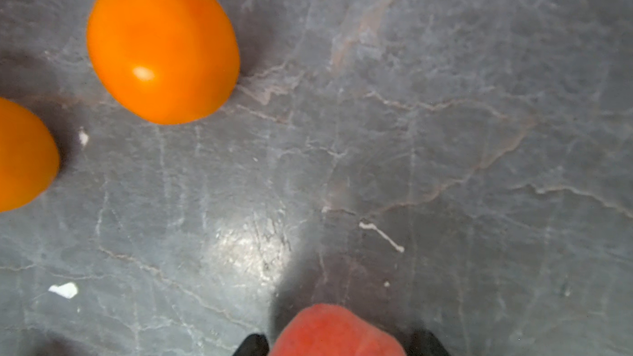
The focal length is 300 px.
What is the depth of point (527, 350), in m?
0.093
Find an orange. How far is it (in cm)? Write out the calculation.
Position in the image: (160, 32)
Edge pixels: (94, 68), (229, 23)
Apparent size = √((229 - 94)² + (68 - 23)²) = 142 px
Real size ≈ 3.1 cm
Distance = focal length × real size / apparent size = 300 × 3.1 / 142 = 6.5 cm
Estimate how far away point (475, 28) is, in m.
0.080
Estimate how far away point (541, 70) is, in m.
0.080
